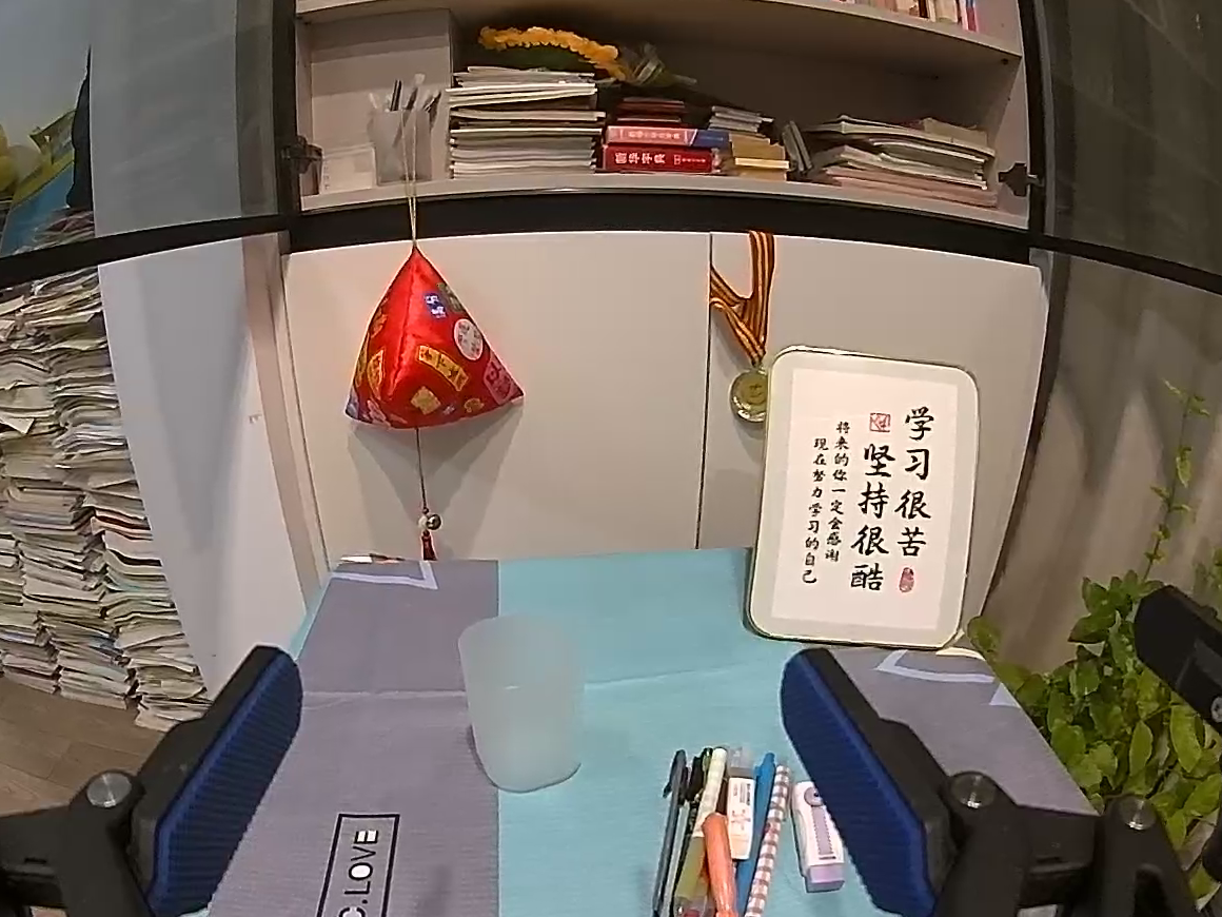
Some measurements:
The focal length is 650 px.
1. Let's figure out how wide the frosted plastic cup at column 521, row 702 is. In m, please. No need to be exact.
~0.07 m
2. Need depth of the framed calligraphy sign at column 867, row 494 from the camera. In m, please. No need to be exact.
~0.49 m
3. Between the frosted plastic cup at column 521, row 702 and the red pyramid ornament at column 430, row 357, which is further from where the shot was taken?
the red pyramid ornament
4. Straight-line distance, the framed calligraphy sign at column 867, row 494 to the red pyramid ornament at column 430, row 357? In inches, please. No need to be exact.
~17 in
